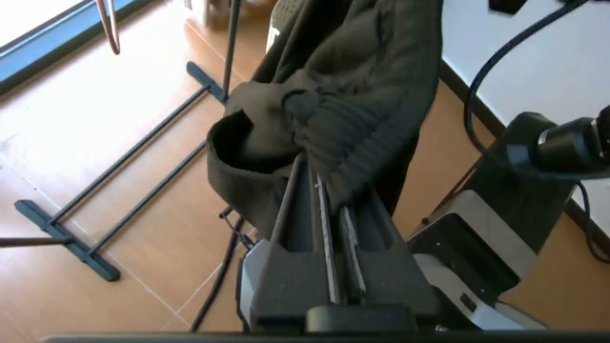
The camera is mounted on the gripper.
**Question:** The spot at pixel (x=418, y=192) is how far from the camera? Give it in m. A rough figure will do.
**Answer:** 1.52 m from the camera.

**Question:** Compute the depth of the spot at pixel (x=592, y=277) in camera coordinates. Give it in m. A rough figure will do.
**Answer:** The depth is 1.71 m.

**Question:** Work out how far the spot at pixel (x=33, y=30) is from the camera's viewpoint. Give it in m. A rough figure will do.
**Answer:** It's roughly 1.17 m from the lens.

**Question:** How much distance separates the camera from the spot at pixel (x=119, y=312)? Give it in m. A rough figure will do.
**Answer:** Looks like 1.11 m.

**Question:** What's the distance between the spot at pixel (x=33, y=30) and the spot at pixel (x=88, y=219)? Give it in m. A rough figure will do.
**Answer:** I'd say 0.75 m.

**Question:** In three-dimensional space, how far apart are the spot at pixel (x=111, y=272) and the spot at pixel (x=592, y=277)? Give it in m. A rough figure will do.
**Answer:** Looks like 2.38 m.

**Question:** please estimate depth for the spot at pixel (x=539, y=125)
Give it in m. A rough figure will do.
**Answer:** About 0.53 m.

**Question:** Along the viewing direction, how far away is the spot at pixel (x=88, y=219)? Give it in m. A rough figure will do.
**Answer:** It's roughly 1.12 m from the lens.

